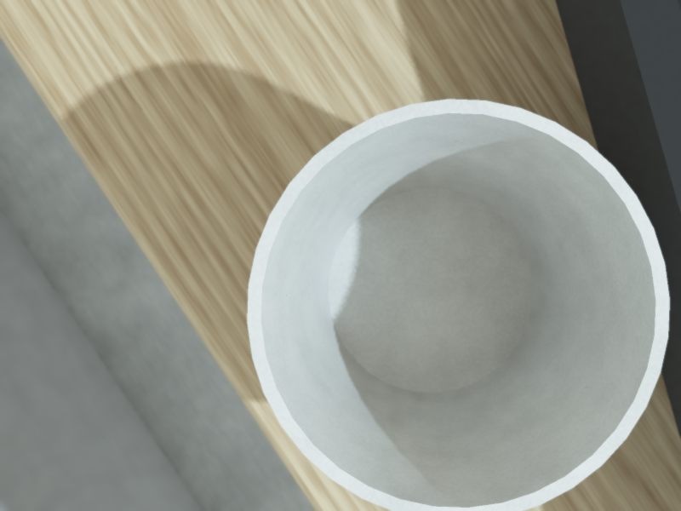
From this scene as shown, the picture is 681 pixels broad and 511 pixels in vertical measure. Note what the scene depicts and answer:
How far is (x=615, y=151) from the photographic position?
1.227 feet

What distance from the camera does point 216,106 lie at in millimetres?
397

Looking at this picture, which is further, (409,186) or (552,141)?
(409,186)

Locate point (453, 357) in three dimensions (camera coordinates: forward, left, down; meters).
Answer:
(0.395, -0.032, 0.029)

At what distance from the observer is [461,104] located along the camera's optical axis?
300mm

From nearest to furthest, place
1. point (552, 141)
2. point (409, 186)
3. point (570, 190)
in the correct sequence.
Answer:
1. point (552, 141)
2. point (570, 190)
3. point (409, 186)

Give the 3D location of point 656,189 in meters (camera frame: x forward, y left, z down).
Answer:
(0.340, -0.078, -0.016)

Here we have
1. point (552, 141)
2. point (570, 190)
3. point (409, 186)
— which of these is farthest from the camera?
point (409, 186)

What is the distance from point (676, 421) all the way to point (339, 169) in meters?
0.144

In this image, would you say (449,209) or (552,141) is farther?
(449,209)

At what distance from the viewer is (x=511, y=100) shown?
1.303 ft

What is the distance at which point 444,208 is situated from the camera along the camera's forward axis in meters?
0.394

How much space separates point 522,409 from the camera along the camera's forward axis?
35.4 cm

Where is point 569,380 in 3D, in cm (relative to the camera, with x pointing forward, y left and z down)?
(34.3, -5.7, 3.1)

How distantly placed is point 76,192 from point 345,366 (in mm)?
937

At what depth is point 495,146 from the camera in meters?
0.328

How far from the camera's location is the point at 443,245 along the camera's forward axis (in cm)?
39.4

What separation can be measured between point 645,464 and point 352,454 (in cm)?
12.0

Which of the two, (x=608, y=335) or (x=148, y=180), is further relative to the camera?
(x=148, y=180)

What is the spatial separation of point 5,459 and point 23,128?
490 mm

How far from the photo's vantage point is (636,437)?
399 millimetres

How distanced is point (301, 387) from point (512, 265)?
9.6cm

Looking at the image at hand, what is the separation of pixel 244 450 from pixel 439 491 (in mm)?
986
